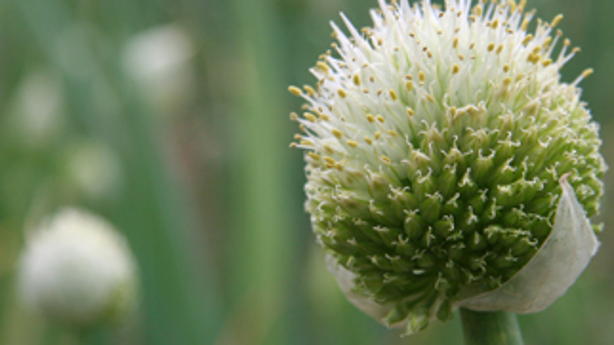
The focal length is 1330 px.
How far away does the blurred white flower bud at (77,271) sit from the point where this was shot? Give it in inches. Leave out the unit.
16.3

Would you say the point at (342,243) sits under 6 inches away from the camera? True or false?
False

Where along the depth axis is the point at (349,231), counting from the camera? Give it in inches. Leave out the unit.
11.1

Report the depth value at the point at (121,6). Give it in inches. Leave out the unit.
24.8

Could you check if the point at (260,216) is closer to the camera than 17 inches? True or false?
False

